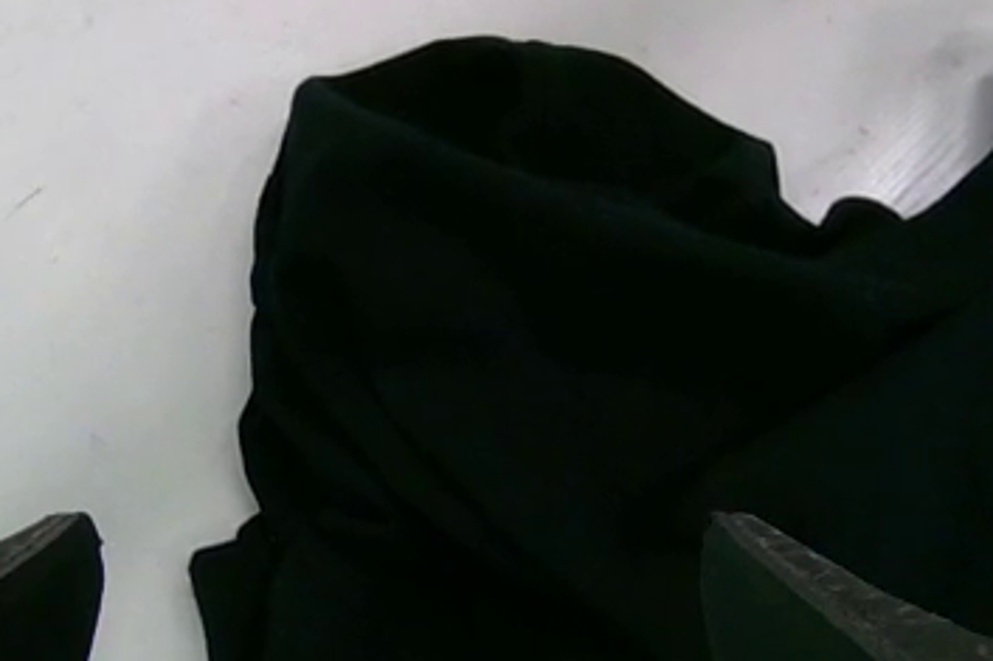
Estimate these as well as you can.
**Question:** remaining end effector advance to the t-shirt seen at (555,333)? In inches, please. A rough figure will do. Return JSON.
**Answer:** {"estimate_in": 4}

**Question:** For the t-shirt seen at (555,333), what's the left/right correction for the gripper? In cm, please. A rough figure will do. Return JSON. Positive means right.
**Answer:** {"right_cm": 3}

